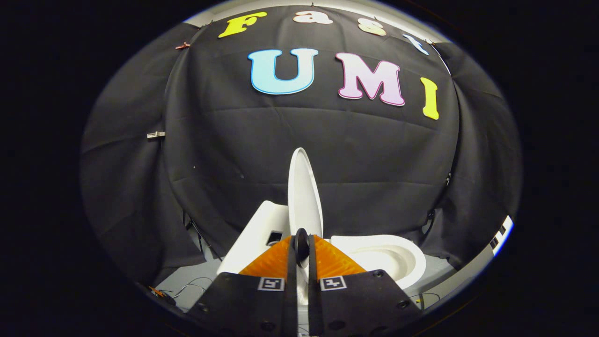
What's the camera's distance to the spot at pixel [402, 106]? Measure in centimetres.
Estimated at 60.4 cm.
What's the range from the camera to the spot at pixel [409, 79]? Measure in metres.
The camera is 0.530 m from the spot at pixel [409, 79].
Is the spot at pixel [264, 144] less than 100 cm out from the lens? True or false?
true
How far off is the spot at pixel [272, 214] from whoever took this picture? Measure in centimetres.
Estimated at 46.7 cm.
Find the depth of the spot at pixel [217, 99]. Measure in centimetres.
It's about 57.9 cm away.
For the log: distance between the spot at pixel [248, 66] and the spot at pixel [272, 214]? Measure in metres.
~0.771 m
